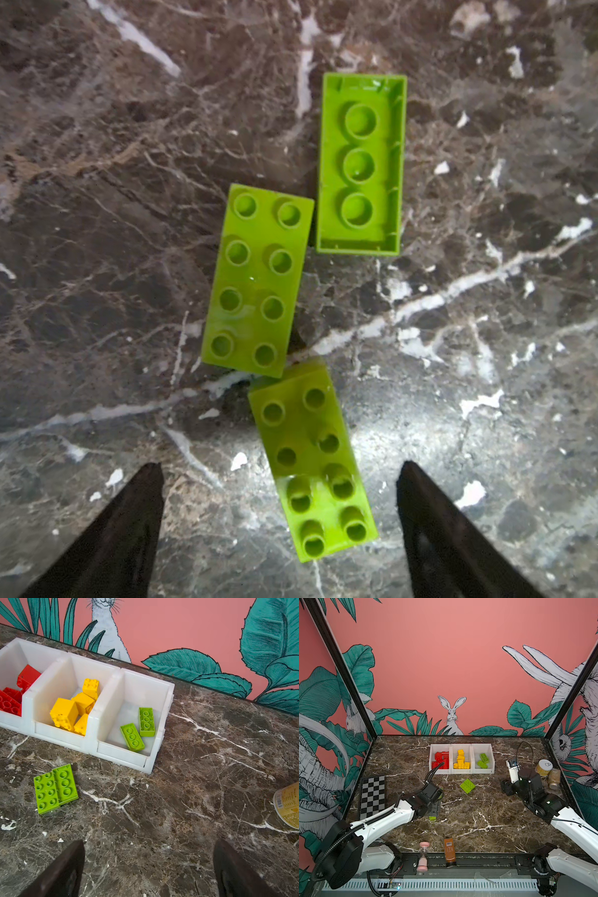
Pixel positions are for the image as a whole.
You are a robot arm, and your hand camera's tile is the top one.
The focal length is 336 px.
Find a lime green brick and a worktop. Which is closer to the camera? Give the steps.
Lime green brick: at (312, 461), depth ≈ 12.5 cm
Worktop: at (14, 269), depth ≈ 14.5 cm
Compare the depths: 12.5 < 14.5
Closer: lime green brick
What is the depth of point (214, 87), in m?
0.142
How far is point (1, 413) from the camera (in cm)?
14.7
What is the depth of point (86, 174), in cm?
14.4
